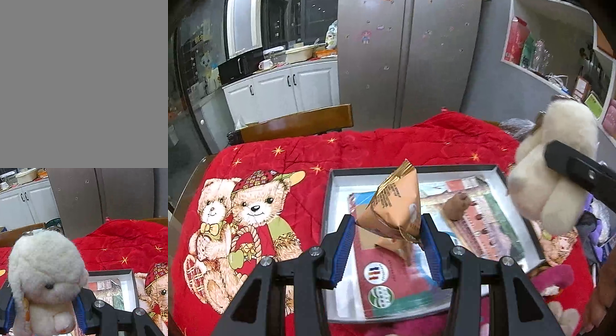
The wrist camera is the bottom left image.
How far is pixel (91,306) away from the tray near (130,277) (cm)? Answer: The segment joining pixel (91,306) and the tray near (130,277) has a length of 24.1 cm.
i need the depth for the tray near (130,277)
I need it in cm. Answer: The tray near (130,277) sits 30.1 cm from the camera.
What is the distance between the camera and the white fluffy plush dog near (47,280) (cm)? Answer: The white fluffy plush dog near (47,280) sits 8.2 cm from the camera.
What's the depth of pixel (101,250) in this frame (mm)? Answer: The estimated depth of pixel (101,250) from the camera is 414 mm.
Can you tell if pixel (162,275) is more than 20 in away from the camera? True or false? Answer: False
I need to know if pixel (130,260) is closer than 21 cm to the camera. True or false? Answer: False
